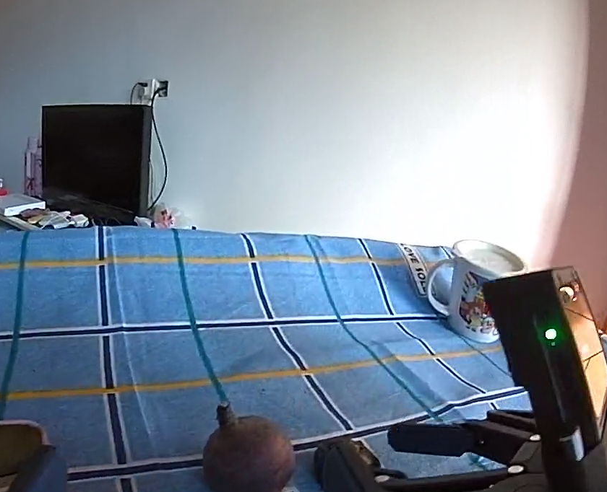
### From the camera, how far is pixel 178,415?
It's 263 millimeters away.

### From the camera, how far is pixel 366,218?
It's 1350 millimeters away.

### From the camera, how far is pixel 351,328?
It's 447 millimeters away.

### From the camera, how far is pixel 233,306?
It's 412 millimeters away.

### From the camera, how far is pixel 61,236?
It's 387 millimeters away.

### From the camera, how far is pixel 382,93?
It's 1254 millimeters away.

